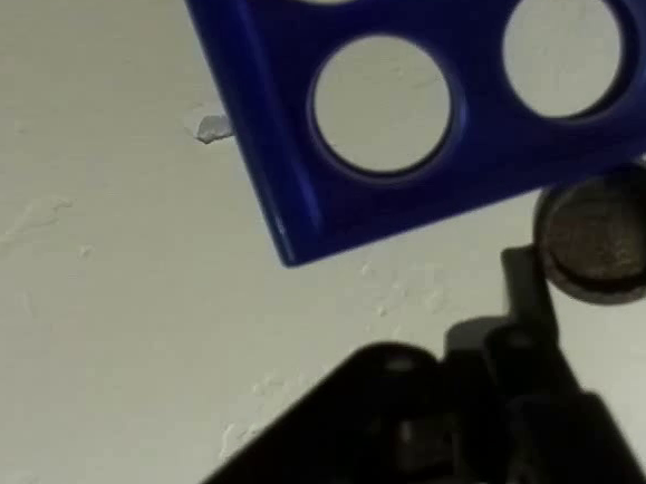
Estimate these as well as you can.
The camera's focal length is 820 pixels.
what depth is the dark disc at column 604, row 232 at
=> Around 160 mm
Need depth of the surface at column 395, row 205 from the camera.
=> Around 147 mm
I want to know how far the surface at column 622, row 185 is from the dark disc at column 604, row 232.
=> Around 10 mm
Estimate the distance between the camera and the surface at column 204, row 381.
=> Around 315 mm
Can you tell how far the surface at column 269, row 404 is from the camera?
=> Around 318 mm
